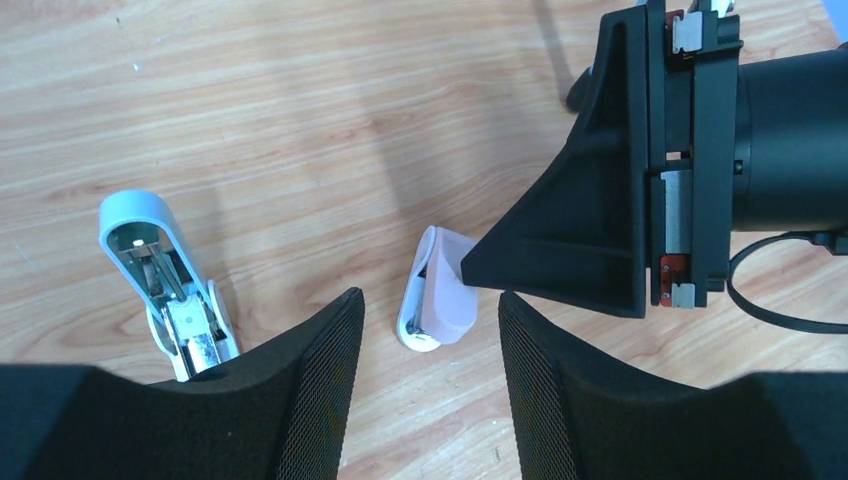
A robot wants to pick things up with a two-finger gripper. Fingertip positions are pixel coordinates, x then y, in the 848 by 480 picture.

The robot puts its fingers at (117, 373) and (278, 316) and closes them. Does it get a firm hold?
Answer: Yes

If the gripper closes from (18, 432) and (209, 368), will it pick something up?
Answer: No

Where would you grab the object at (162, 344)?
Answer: [[104, 270], [211, 245]]

